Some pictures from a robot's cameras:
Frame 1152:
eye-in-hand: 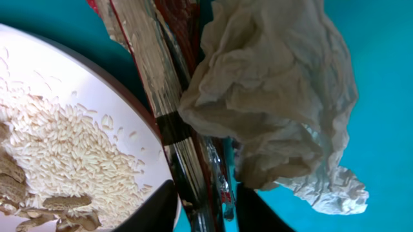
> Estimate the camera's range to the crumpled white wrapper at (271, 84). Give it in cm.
6.4 cm
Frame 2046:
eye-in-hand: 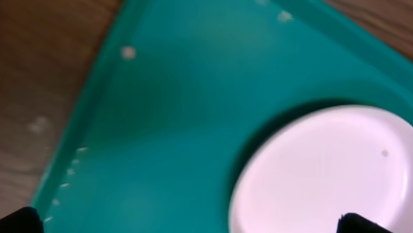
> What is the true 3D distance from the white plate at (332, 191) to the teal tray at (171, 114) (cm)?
16.9 cm
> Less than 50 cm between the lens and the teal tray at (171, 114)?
Yes
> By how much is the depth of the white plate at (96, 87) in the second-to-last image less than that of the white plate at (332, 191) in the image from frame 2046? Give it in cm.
18.4 cm
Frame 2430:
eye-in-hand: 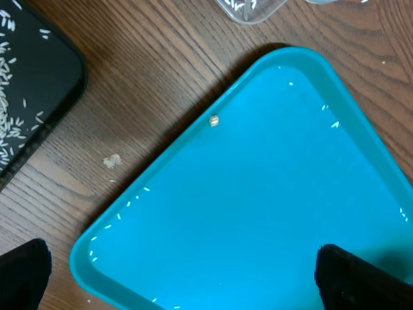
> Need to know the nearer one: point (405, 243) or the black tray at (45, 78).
The black tray at (45, 78)
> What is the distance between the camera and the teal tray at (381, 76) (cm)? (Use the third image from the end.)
10.2 cm
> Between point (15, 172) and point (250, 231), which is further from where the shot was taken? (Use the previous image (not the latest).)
Point (250, 231)
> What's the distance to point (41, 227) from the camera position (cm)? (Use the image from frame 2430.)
24.7 cm
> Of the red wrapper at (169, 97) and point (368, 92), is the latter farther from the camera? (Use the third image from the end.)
Yes
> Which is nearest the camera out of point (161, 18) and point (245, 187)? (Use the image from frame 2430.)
Point (161, 18)
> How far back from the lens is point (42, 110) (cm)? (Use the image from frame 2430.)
20.9 cm
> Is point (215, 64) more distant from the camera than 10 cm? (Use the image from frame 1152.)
No
